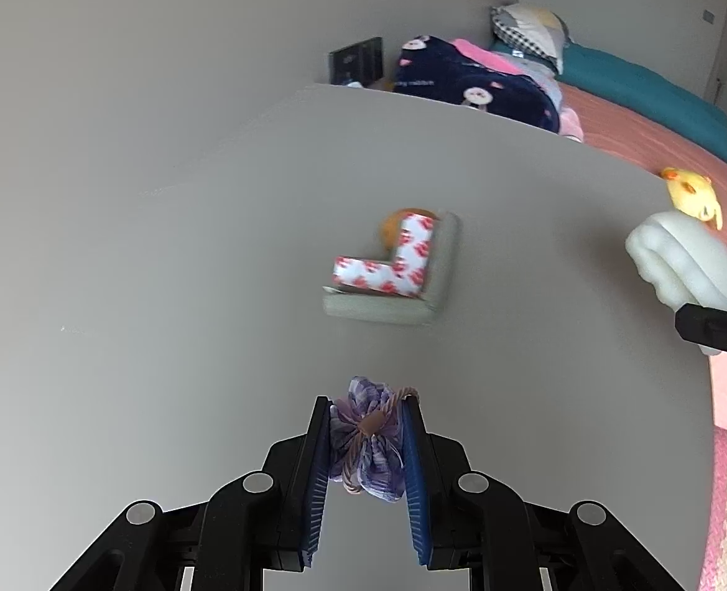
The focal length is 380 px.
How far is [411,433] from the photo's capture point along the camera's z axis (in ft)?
0.31

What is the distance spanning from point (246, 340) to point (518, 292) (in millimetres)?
163

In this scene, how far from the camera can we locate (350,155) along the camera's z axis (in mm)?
333

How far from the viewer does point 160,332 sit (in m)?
0.20

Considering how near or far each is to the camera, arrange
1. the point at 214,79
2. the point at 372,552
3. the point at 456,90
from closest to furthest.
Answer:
1. the point at 372,552
2. the point at 214,79
3. the point at 456,90

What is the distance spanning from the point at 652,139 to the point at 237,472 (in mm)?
1751

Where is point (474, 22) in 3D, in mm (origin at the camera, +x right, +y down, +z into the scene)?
(410, -1043, 1142)

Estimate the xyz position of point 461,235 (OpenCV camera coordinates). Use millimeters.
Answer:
(68, -42, 258)

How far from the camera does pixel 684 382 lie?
0.580 feet

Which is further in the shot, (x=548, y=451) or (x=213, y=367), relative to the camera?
(x=213, y=367)

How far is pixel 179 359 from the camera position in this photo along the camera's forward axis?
0.19 metres

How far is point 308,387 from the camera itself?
18.3 centimetres

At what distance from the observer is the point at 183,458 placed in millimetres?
156

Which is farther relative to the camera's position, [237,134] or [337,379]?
[237,134]

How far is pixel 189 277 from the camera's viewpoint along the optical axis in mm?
234

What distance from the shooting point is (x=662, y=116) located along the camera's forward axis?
1299mm

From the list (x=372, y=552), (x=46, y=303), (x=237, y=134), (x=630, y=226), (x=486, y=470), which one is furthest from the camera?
(x=237, y=134)

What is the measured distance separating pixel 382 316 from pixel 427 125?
26.7 cm

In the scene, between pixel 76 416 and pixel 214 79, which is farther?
pixel 214 79

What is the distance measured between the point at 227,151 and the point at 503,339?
1.015 ft

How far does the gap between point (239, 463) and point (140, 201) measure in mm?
261

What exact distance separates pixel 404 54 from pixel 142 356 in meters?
0.65

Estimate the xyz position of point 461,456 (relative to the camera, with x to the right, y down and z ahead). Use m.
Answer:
(0.024, 0.039, 0.086)
